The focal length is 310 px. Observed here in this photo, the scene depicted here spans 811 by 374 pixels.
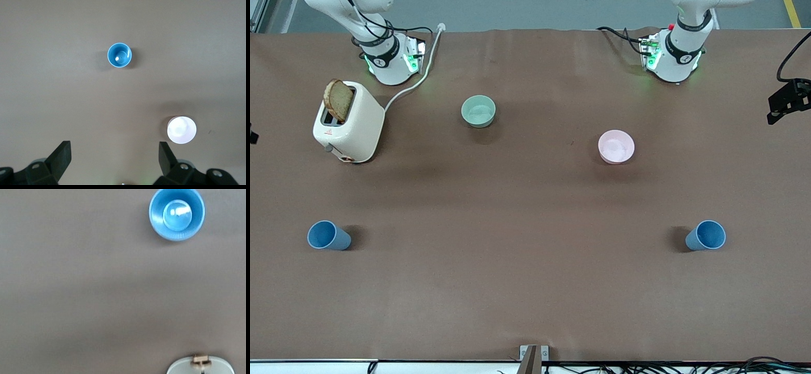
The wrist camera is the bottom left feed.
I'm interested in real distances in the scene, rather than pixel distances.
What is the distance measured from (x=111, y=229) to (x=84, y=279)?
0.11m

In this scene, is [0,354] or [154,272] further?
[0,354]

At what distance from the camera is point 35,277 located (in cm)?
62.9

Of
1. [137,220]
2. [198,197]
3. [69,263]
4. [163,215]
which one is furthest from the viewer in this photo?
[69,263]

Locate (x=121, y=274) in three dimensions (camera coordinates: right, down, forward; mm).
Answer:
(-1, -13, 596)

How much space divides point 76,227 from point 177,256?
194mm

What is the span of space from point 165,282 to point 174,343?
0.403 ft

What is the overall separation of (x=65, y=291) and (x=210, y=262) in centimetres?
27.9

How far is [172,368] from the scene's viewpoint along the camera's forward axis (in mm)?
596

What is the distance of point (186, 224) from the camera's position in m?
0.50

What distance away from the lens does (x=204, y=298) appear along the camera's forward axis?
0.57 meters

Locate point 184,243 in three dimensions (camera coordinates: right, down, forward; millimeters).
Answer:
(114, -69, 563)

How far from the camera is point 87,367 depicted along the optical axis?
0.64 meters

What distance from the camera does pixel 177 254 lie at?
0.57 metres

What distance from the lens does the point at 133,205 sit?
57.0cm

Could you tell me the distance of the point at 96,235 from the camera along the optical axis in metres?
0.59

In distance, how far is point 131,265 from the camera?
58.9cm

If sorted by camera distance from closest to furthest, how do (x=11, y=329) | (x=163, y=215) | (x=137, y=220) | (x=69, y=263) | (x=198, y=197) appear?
1. (x=198, y=197)
2. (x=163, y=215)
3. (x=137, y=220)
4. (x=69, y=263)
5. (x=11, y=329)

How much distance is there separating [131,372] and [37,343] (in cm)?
19.6

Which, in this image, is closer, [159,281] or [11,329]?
[159,281]

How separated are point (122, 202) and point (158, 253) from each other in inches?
4.40

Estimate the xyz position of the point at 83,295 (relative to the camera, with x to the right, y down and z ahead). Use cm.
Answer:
(-7.3, 2.6, 61.7)

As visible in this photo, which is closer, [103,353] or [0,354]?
[103,353]
